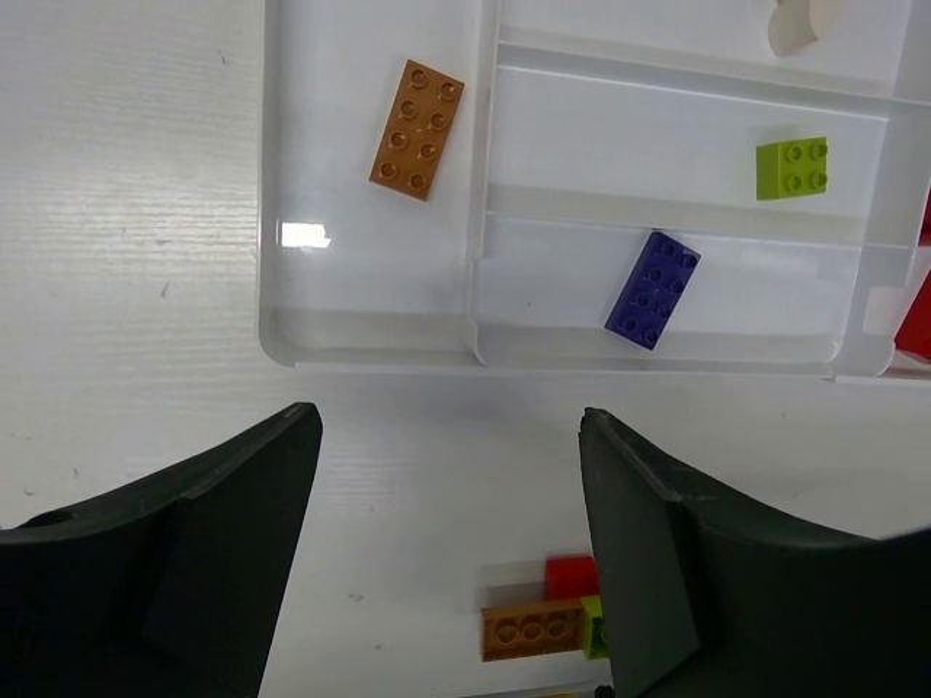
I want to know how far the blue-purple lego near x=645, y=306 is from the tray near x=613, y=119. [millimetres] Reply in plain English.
distance from the blue-purple lego near x=645, y=306 to the tray near x=613, y=119 is roughly 107 millimetres
